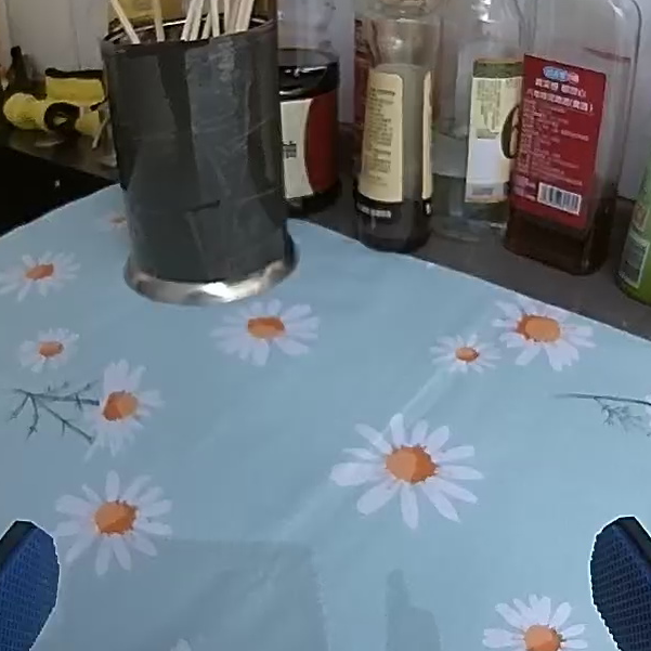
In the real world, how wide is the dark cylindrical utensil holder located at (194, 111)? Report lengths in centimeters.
9.8

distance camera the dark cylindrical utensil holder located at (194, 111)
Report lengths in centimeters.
34.9

